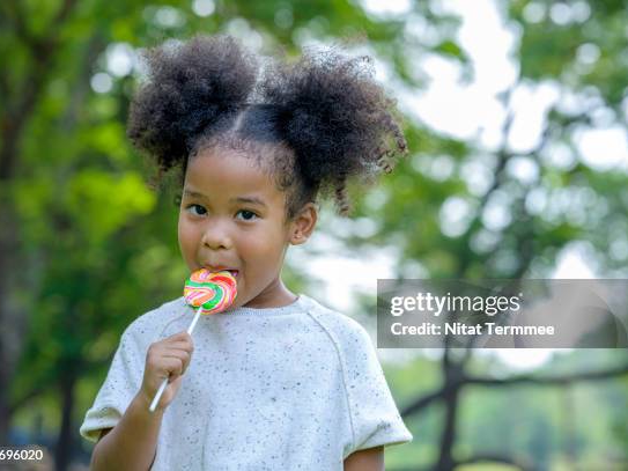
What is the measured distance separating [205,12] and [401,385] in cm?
1415

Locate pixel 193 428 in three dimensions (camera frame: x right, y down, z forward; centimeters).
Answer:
(-25, 41, 215)

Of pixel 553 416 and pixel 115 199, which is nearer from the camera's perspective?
pixel 115 199

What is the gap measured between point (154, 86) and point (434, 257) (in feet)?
26.2

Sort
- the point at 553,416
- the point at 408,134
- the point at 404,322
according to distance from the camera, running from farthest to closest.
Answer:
the point at 553,416 → the point at 408,134 → the point at 404,322

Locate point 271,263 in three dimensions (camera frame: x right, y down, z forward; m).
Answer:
(-0.09, 0.06, 2.16)

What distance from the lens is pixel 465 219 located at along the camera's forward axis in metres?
9.59

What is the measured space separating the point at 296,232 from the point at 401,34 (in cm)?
607

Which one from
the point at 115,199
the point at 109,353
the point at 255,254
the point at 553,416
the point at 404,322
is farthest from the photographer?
the point at 553,416

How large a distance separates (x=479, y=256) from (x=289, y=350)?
24.0 ft

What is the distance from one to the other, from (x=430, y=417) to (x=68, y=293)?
11498mm

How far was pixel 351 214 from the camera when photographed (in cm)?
251

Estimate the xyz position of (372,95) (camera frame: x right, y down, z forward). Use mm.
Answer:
(136, -322, 2340)

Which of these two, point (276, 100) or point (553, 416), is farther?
point (553, 416)

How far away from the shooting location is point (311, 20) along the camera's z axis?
722cm

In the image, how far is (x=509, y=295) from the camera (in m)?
5.18

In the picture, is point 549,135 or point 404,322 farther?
point 549,135

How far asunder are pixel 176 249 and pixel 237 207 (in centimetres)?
725

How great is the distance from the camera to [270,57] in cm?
246

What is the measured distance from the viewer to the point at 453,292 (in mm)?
5317

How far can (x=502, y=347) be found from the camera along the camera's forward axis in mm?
4504

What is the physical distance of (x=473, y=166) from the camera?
9.78 metres

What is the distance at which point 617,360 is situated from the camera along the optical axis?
60.2 ft
